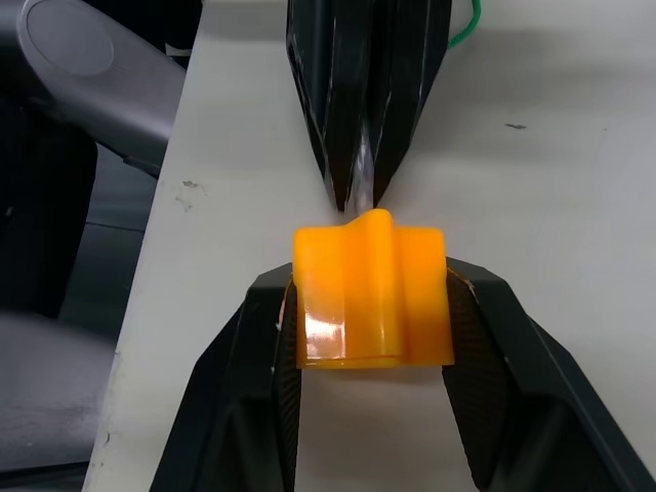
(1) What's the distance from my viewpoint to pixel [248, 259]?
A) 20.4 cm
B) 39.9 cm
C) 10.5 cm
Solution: C) 10.5 cm
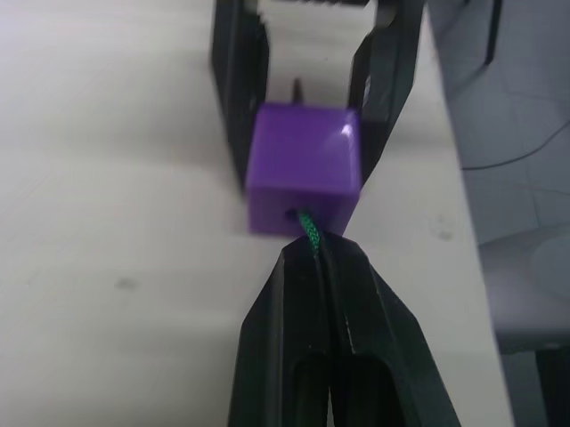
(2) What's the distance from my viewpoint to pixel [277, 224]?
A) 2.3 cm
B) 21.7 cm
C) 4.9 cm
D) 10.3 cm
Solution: D) 10.3 cm
